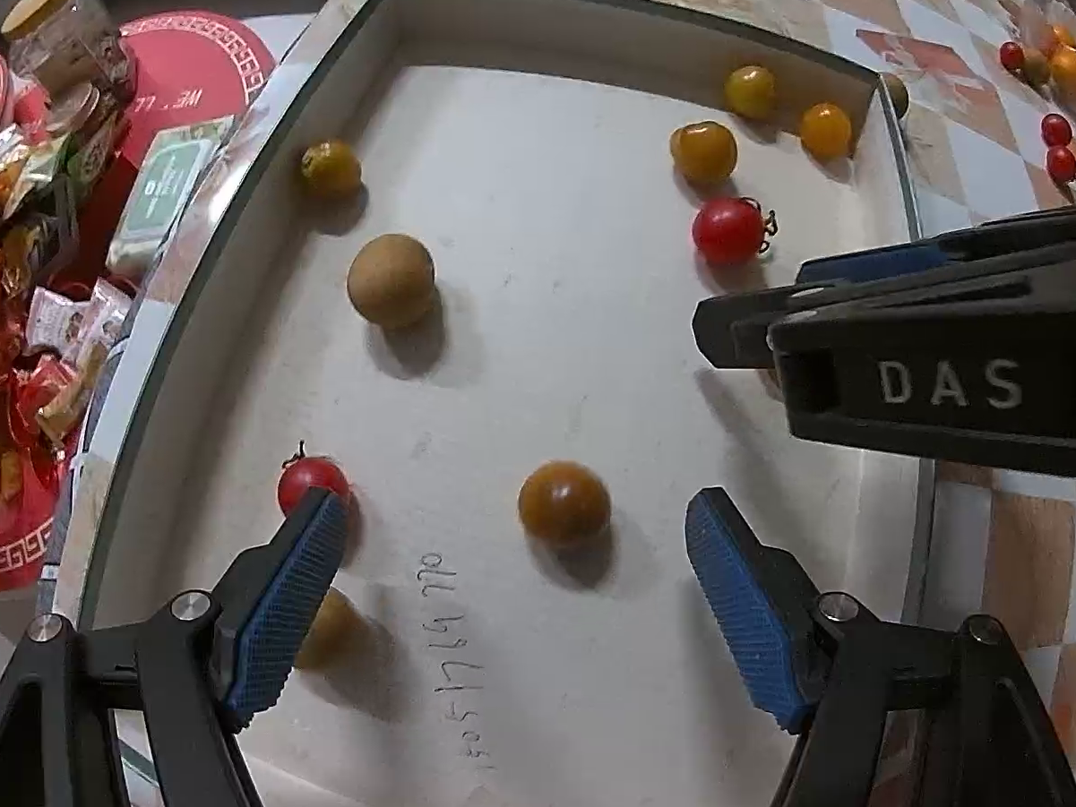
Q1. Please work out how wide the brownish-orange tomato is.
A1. 2.3 centimetres

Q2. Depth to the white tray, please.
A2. 19.8 centimetres

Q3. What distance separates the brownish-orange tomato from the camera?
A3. 12.7 centimetres

